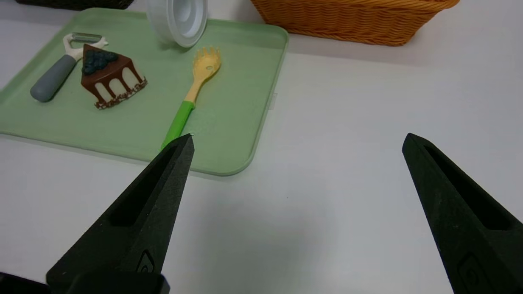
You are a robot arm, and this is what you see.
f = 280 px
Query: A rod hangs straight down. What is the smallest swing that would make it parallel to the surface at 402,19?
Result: 21 deg
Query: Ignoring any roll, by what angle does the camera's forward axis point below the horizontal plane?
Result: 58 deg
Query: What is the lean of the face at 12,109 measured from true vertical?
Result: 90 deg
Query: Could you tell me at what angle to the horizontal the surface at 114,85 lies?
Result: 82 deg
